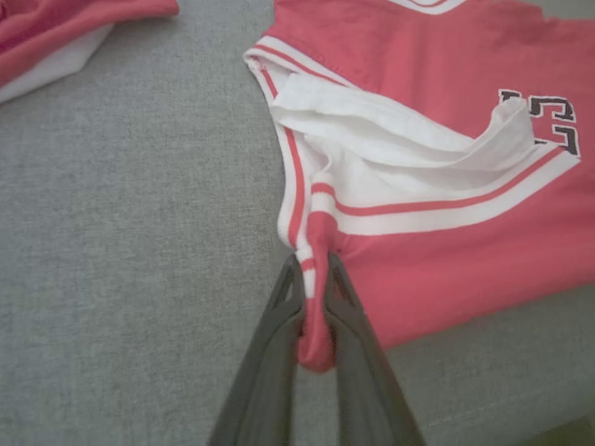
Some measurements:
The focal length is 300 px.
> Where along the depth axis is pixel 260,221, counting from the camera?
It's about 13.4 centimeters away.
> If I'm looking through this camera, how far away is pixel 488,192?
13.7 centimeters from the camera.
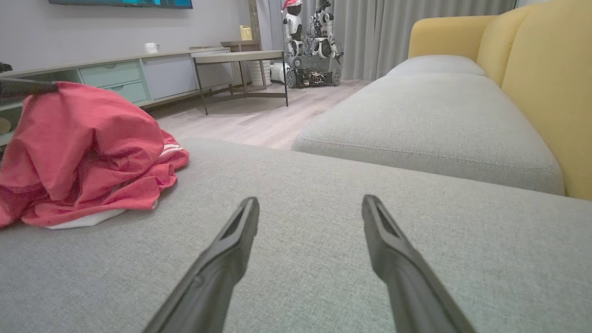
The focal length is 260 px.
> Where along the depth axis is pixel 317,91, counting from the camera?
It's about 295.0 centimeters away.
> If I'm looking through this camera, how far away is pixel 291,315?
16.0 centimeters from the camera.
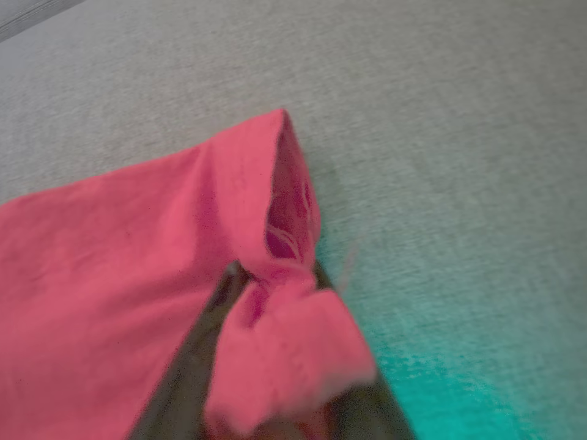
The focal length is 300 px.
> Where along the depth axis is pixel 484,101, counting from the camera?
It's about 11.8 centimeters away.
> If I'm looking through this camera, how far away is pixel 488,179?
10.4 centimeters from the camera.
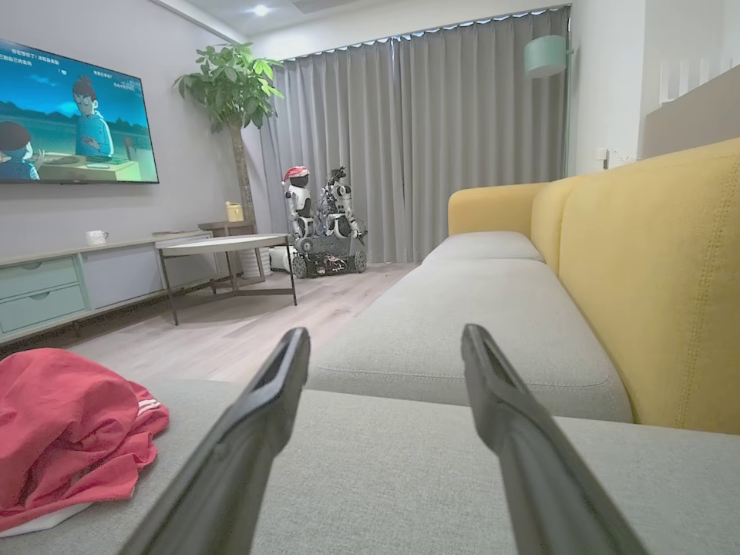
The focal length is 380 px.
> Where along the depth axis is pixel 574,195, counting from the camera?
It's about 127.0 centimeters away.
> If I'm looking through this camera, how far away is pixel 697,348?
45.0 centimeters from the camera.
